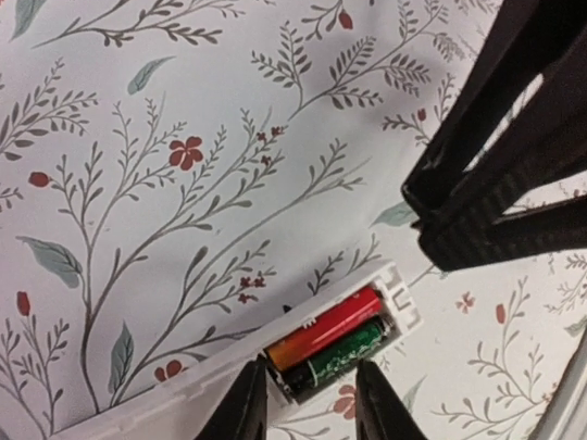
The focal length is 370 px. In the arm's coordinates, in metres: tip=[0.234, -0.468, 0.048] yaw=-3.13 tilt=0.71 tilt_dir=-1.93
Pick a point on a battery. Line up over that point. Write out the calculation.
Battery: pixel (358, 344)
Spot straight below the gripper: (292, 357)
Gap right in the picture ≈ 0.023 m
Gap up in the picture ≈ 0.003 m
Picture right, in the arm's axes = (cos(yaw), sin(yaw)) = (cos(-3.13), sin(-3.13)) = (-1.000, -0.012)
Picture up, in the arm's axes = (-sin(yaw), cos(yaw)) = (0.012, -1.000)
Move = gap right × picture right + gap up × picture up = 0.023 × (-1.000, -0.012) + 0.003 × (0.012, -1.000) = (-0.023, -0.003) m
Goal = tip + move = (0.234, -0.468) + (-0.023, -0.003) = (0.211, -0.471) m
Distance to move = √((-0.023)² + (-0.003)²) = 0.023 m
Lined up already (within 0.02 m)? 0.023 ≥ 0.02, so no
